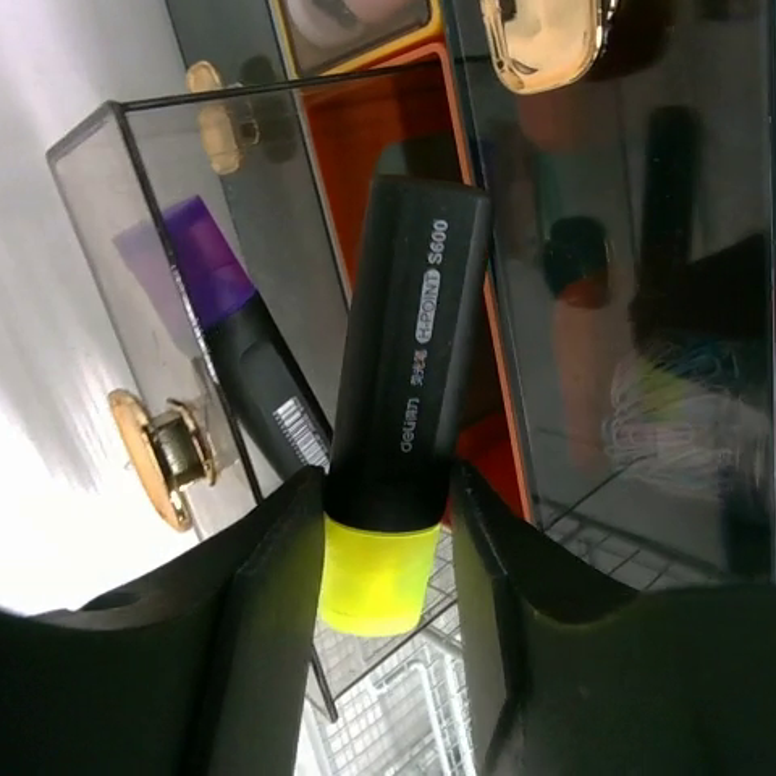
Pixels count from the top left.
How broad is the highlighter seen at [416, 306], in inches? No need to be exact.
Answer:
1 inch.
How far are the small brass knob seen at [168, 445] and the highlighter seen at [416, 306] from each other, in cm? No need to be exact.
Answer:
8 centimetres.
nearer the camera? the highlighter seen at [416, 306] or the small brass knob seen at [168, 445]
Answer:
The highlighter.
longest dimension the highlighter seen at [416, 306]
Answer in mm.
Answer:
96 millimetres.
